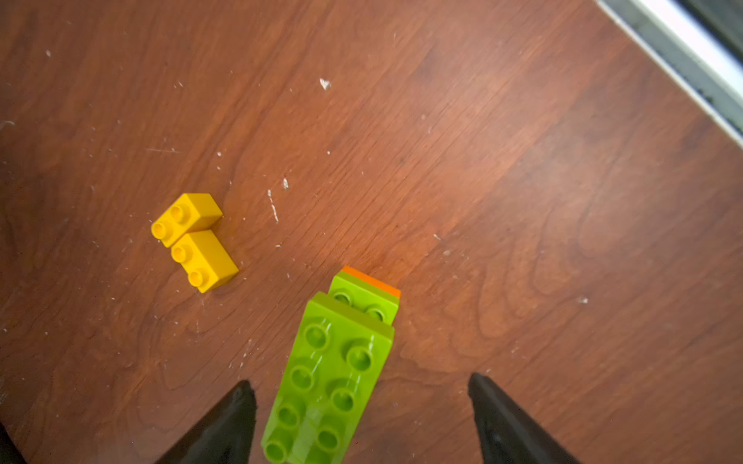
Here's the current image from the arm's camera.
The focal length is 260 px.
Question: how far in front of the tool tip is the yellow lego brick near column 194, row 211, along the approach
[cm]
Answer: 8.2 cm

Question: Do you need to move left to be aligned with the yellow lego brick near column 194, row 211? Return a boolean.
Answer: true

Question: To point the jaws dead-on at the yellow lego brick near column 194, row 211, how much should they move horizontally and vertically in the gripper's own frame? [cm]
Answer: left 10.1 cm / up 3.2 cm

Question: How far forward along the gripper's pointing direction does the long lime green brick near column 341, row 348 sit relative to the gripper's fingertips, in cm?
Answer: 0.9 cm

